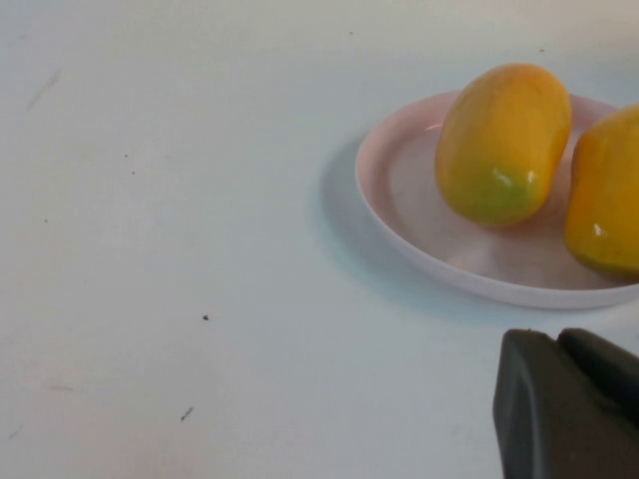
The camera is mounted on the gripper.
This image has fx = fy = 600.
In this image, the depth of the point at (625, 60) is roughly 0.48 metres.
Taking depth into account, the pink plate at (399, 191) and the point at (486, 230) are 0.06 metres apart.
The depth of the point at (328, 280) is 0.30 metres.
The point at (586, 157) and the point at (625, 60) are 0.25 metres apart.
In this image, the depth of the pink plate at (399, 191) is roughly 0.35 metres.
The 3D distance between the point at (37, 88) and the point at (328, 280) comes to 0.30 metres.
